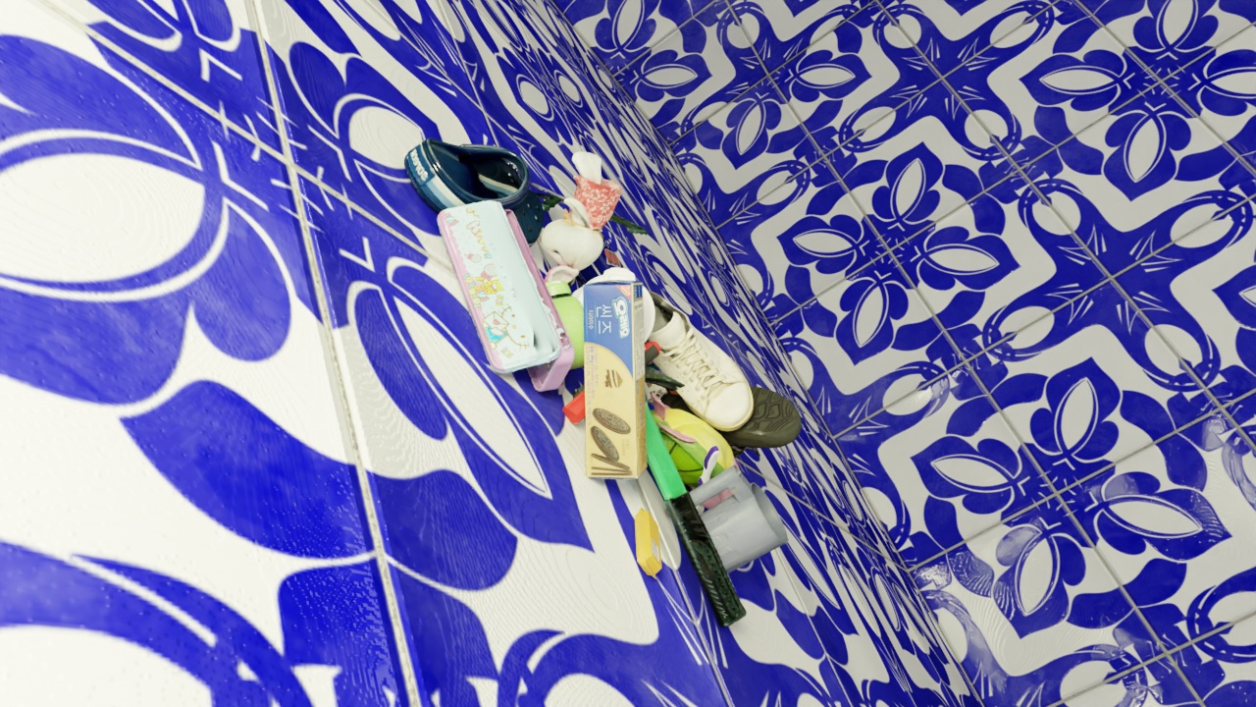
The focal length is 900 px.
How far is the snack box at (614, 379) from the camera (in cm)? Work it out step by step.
Opposite edges: (612, 281), (615, 478)
True span across the view ≈ 20.9 cm
Span in pixels = √((615 - 612)² + (478 - 281)²) = 197 px
Depth = focal length · true span / span in pixels = 900 · 20.9 / 197 = 95.5 cm
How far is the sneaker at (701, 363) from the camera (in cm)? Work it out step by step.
Opposite edges: (654, 321), (751, 418)
True span across the view ≈ 18.3 cm
Span in pixels = √((751 - 654)² + (418 - 321)²) = 137 px
Depth = focal length · true span / span in pixels = 900 · 18.3 / 137 = 120.2 cm
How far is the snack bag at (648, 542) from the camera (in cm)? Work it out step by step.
Opposite edges: (644, 508), (650, 576)
True span across the view ≈ 7.2 cm
Span in pixels = √((650 - 644)² + (576 - 508)²) = 68 px
Depth = focal length · true span / span in pixels = 900 · 7.2 / 68 = 95.3 cm
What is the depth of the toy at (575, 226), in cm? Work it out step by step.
Opposite edges: (598, 156), (547, 282)
True span across the view ≈ 17.6 cm
Span in pixels = √((598 - 547)² + (282 - 156)²) = 136 px
Depth = focal length · true span / span in pixels = 900 · 17.6 / 136 = 116.5 cm
